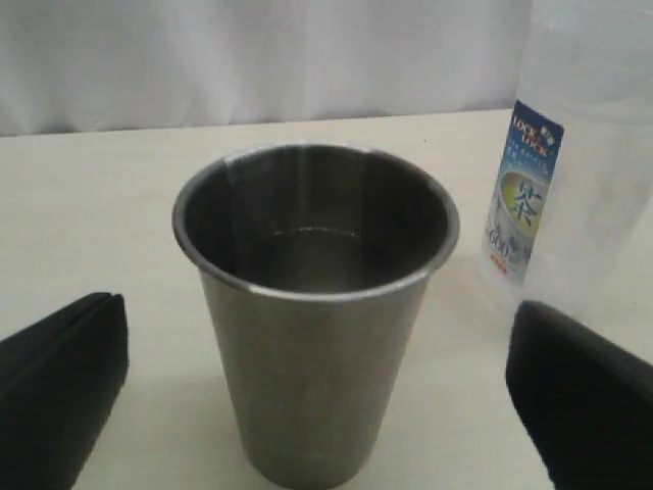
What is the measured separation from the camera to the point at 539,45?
0.229 meters

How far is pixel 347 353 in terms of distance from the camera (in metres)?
0.144

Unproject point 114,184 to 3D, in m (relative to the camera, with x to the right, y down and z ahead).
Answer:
(-0.164, -0.030, 0.395)

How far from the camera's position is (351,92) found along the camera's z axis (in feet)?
1.636

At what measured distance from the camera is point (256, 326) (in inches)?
5.41

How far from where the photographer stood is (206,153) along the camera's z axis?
44.3cm

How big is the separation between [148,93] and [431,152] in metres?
0.261

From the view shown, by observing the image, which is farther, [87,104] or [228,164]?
[87,104]

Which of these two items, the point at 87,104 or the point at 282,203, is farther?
the point at 87,104

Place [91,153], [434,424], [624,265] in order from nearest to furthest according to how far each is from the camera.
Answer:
[434,424]
[624,265]
[91,153]

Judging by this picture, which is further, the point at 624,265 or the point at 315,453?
the point at 624,265

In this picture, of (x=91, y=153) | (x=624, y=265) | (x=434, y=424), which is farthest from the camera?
(x=91, y=153)

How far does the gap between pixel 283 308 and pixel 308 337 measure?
0.014m

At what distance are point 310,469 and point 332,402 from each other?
48 mm

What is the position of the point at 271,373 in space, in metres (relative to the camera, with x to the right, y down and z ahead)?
(-0.016, 0.045, 0.152)

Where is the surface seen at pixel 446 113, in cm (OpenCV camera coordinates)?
(12.8, -11.4, 52.8)

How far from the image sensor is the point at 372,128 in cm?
49.6

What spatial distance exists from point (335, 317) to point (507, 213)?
0.176 m

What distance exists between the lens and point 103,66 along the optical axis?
17.11 inches

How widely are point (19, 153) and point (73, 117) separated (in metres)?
0.055

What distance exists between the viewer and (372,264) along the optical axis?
0.657 feet

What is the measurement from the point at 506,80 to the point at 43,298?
1.521 ft

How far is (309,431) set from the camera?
0.570 feet
